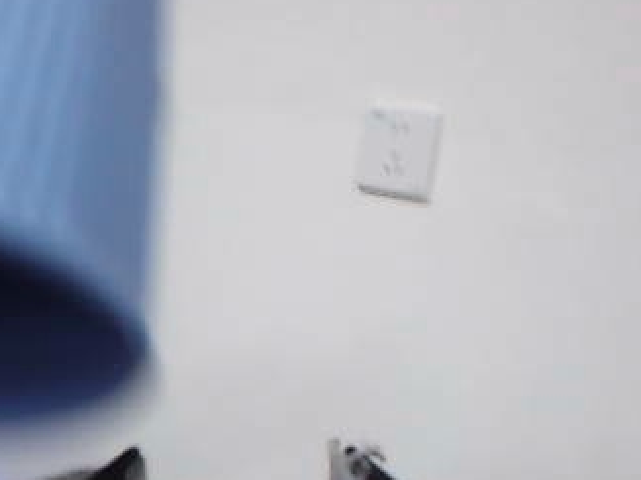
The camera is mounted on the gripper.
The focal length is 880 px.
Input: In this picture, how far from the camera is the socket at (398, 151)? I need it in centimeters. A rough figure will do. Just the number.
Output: 89
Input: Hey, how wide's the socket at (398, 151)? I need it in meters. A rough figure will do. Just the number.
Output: 0.08
